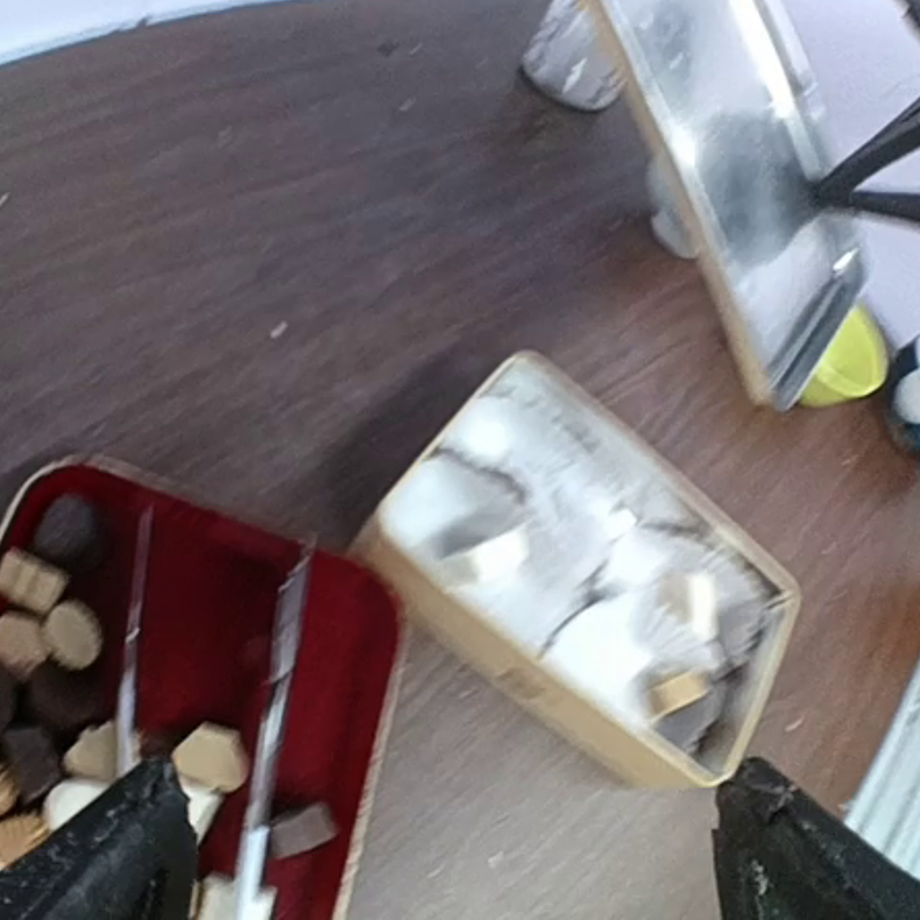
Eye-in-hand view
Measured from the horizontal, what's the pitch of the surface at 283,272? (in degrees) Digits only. 0
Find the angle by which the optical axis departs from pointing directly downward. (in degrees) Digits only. 33
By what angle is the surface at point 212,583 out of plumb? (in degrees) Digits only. 89
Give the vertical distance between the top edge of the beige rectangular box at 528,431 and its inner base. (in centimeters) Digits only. 3.7
